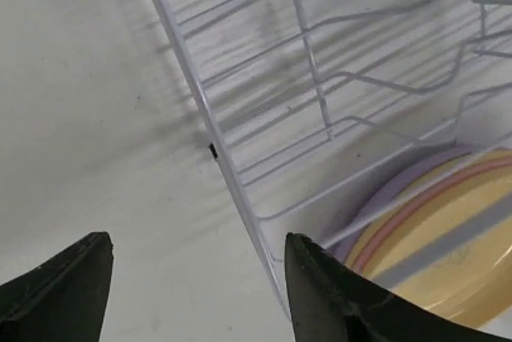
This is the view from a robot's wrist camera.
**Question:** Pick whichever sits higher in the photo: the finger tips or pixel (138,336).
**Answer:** The finger tips are higher in the photo.

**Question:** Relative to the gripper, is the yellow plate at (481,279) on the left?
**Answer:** no

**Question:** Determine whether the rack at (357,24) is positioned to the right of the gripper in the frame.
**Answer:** yes

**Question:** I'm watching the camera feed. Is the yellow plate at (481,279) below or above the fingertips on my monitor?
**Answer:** In the image, the yellow plate at (481,279) is below the fingertips.

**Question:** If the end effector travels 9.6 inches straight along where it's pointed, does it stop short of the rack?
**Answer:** no

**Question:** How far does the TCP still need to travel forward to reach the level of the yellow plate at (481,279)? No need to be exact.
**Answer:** About 5 inches along the axis.

